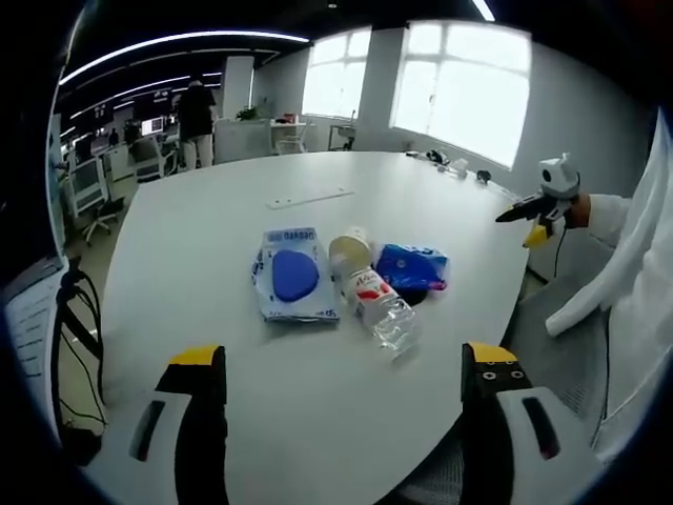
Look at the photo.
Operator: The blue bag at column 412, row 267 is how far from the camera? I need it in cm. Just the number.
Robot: 37.7
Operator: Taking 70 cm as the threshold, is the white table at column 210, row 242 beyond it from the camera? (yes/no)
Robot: No
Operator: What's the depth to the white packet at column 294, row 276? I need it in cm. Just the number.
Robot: 34.5
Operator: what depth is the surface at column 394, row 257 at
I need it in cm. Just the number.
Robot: 36.4
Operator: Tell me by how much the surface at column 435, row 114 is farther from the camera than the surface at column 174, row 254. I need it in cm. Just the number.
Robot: 185.8
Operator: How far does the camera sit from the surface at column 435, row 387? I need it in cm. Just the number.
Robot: 22.2
